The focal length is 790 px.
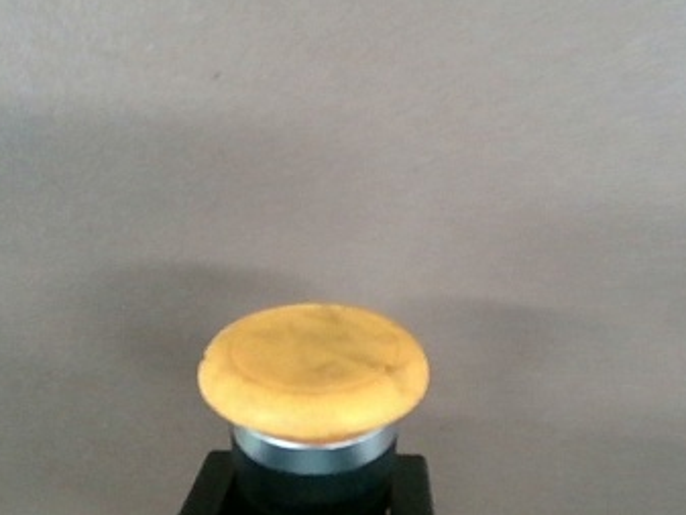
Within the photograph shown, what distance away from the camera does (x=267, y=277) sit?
0.21 m

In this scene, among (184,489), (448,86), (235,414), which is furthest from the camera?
(184,489)

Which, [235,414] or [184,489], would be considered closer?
[235,414]

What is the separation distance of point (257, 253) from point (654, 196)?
0.332ft

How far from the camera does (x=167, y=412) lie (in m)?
0.21

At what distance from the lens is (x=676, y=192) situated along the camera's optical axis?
193 millimetres

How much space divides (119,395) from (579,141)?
5.41 inches

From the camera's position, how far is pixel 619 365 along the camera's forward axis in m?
0.20

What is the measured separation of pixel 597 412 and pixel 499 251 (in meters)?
0.05

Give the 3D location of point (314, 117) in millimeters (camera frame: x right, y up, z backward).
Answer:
(-7, 35, -197)

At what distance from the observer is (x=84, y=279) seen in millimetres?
210

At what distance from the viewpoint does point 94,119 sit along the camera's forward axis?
0.20 metres

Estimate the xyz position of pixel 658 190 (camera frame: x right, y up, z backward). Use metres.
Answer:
(0.079, 0.017, -0.194)

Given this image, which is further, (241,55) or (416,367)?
(241,55)

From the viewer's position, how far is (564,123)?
19.2 cm

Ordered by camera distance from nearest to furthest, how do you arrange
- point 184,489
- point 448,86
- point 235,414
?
point 235,414 < point 448,86 < point 184,489

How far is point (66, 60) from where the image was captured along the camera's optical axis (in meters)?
0.20

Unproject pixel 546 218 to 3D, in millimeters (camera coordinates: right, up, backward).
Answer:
(51, 10, -197)

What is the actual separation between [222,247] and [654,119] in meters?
0.11

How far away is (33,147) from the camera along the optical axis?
20.4 centimetres

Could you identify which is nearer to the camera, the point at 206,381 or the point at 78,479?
the point at 206,381

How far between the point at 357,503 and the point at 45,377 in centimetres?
11.8

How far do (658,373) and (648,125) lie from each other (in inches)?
2.51
